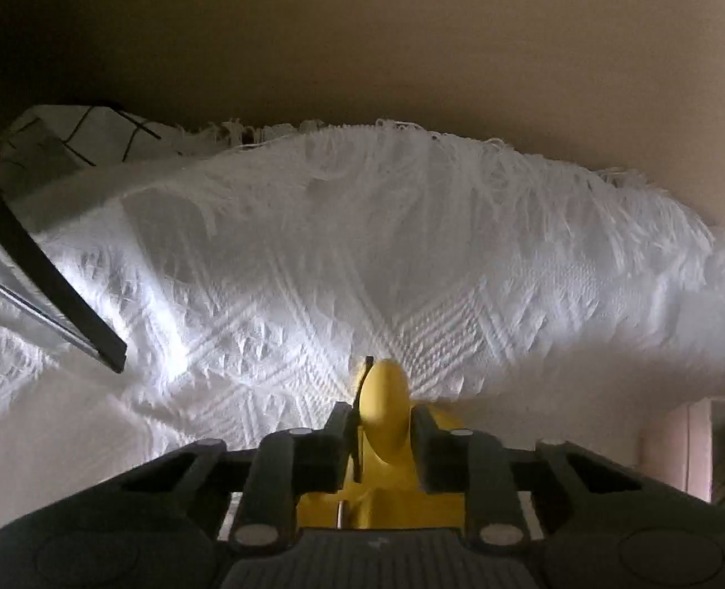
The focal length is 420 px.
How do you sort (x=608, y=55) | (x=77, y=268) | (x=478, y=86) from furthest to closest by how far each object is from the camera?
1. (x=77, y=268)
2. (x=478, y=86)
3. (x=608, y=55)

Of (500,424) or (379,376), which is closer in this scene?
(379,376)

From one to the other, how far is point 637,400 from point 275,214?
201 millimetres

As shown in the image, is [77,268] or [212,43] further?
[77,268]

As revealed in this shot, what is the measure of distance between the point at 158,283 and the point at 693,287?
282mm

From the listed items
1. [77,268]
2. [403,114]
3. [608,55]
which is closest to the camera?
[608,55]

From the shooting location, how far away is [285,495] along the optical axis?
64 mm

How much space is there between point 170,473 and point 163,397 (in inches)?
7.34

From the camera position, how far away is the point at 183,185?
0.17m

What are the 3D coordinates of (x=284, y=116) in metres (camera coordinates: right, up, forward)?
(-0.040, 0.091, 0.197)

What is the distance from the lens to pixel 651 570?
1.53 inches

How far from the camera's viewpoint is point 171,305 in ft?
0.72

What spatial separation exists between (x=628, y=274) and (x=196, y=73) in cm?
23.5

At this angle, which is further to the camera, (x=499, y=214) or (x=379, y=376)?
(x=499, y=214)

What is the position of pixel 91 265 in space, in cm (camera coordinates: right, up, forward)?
(-19.2, 2.3, 24.9)

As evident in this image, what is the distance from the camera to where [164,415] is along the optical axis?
0.760 feet

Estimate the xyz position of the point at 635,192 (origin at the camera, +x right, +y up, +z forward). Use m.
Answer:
(0.121, 0.047, 0.153)

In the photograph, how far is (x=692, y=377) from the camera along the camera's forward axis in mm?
161

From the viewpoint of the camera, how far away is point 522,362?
185 mm

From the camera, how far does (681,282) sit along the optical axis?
0.503 ft

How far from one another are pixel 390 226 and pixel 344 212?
20 millimetres

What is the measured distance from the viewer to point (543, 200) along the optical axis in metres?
0.15

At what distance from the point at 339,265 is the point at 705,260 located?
17.8 centimetres
